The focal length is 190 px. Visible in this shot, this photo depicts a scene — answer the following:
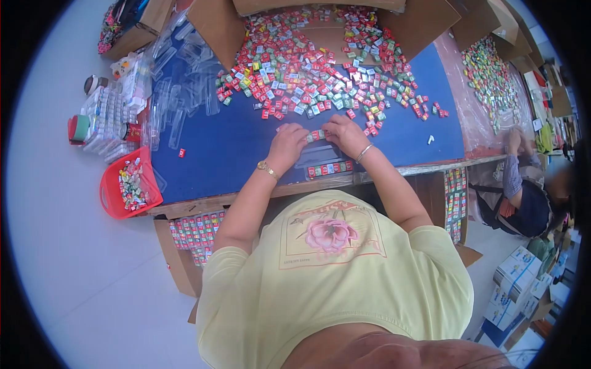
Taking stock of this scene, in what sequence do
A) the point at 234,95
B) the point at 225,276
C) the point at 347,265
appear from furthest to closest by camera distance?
the point at 234,95 → the point at 225,276 → the point at 347,265

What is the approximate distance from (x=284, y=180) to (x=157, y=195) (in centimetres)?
45.8

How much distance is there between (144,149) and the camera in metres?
0.504

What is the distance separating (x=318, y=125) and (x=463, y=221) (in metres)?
0.838

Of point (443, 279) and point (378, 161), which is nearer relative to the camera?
point (443, 279)

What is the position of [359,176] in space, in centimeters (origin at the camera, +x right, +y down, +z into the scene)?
(16.7, -2.8, 49.2)

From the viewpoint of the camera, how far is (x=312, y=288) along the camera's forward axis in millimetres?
198

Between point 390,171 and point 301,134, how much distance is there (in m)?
0.230

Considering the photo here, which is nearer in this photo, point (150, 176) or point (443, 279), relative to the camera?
point (443, 279)

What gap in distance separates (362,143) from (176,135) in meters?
0.561

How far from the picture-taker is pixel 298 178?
0.525 meters

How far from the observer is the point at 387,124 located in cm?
48.3

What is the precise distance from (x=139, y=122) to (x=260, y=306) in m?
0.768

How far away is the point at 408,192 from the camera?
14.64 inches

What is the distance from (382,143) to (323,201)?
261 mm

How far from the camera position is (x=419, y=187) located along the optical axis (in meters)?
0.609

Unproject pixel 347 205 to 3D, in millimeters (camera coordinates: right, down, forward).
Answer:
(100, 36, 366)

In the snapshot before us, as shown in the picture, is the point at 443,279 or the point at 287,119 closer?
the point at 443,279

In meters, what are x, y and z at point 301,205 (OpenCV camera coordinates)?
(0.010, 0.040, 0.412)

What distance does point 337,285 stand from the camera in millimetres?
194

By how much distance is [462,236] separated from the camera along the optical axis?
0.649 m

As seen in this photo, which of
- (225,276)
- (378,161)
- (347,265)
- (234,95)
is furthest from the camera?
(234,95)

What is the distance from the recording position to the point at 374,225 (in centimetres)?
27.0
